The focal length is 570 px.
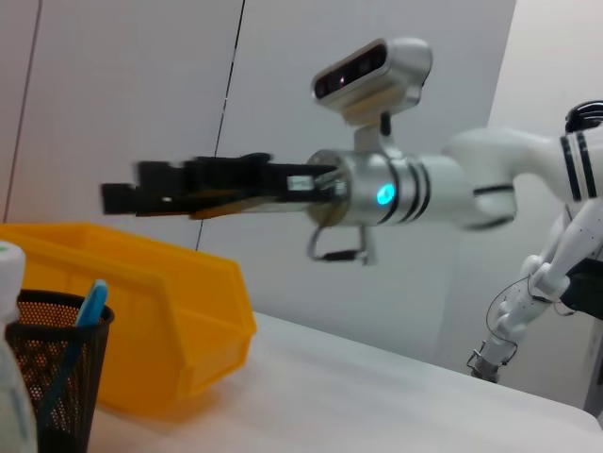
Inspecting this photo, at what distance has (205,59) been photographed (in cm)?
80.0

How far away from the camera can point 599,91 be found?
2024mm

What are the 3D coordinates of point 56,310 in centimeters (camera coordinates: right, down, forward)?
(-16.2, 5.5, 39.2)

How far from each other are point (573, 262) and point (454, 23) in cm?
105.9

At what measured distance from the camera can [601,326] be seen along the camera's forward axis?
170.8 centimetres

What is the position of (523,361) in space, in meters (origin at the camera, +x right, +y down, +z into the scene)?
(0.749, 0.437, 1.904)

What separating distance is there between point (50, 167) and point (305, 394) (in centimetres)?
33.9

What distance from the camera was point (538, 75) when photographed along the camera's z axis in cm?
204.1

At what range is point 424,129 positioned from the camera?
81.5 cm

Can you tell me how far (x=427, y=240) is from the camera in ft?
2.698

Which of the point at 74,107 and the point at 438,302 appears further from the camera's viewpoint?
the point at 438,302

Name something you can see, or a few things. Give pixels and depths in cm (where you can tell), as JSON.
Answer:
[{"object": "yellow bin", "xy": [152, 310], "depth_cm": 44.0}, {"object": "black mesh pen holder", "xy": [47, 383]}]

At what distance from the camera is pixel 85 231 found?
594mm

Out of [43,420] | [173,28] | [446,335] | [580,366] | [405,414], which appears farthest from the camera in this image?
[446,335]

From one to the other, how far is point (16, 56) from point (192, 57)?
29.3cm

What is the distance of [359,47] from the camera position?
2.710ft

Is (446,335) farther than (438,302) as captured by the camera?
Yes

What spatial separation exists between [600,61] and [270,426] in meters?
2.017
